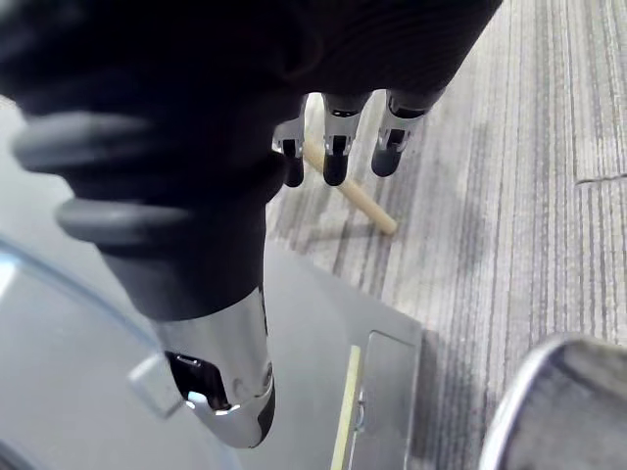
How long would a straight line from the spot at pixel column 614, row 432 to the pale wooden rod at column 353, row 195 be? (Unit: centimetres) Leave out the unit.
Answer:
33.1
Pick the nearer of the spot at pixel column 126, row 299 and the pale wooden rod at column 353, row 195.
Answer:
spot at pixel column 126, row 299
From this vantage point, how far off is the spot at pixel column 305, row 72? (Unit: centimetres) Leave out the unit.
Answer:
6.1
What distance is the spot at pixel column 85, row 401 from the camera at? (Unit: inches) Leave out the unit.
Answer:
5.1
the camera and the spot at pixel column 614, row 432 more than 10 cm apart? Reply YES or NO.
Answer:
YES
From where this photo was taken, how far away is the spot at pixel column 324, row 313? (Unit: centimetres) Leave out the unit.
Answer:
23.4
